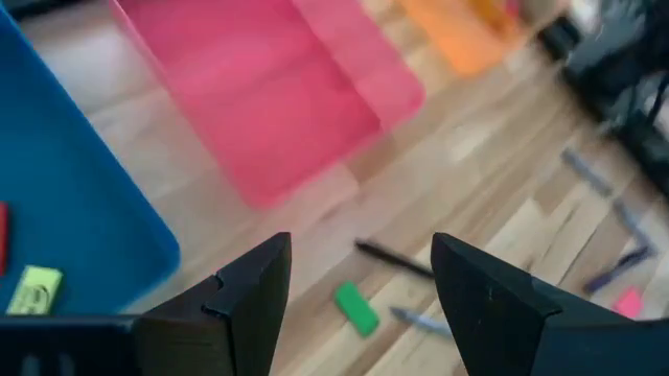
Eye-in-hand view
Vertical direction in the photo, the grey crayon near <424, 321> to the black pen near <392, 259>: up.
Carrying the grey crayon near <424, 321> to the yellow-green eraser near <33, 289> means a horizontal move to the left in the frame.
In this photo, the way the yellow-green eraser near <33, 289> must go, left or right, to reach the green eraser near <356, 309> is right.
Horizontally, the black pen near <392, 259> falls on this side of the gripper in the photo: right
